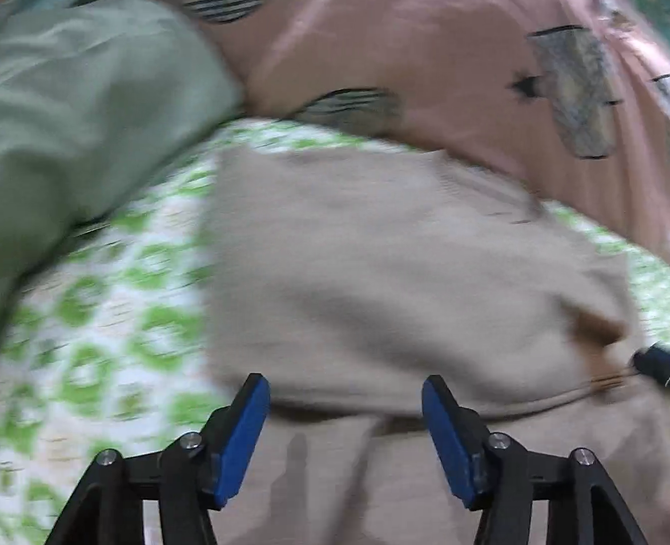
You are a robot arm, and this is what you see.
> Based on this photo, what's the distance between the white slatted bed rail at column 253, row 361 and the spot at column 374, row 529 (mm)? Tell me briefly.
This photo doesn't show any white slatted bed rail.
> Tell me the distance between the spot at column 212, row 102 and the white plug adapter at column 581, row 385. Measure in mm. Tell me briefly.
I don't see a white plug adapter.
